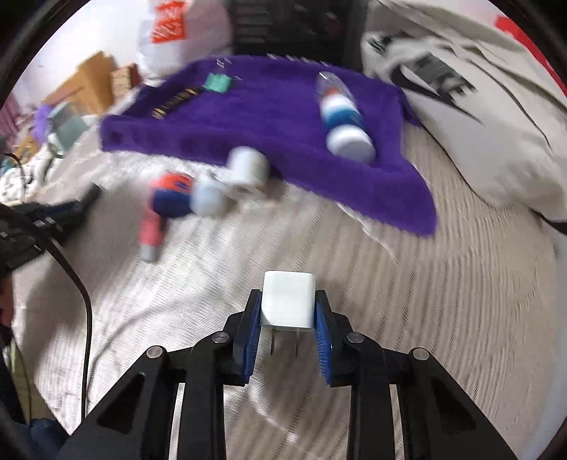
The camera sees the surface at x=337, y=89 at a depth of 18.9cm.
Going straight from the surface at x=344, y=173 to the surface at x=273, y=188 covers 5.9cm.
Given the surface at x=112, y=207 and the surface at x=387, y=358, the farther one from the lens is the surface at x=112, y=207.
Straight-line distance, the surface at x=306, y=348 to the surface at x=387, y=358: 6.3cm.
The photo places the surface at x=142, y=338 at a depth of 11.6cm.
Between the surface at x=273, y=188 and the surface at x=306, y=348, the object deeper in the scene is the surface at x=273, y=188.
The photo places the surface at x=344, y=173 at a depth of 14.1cm.
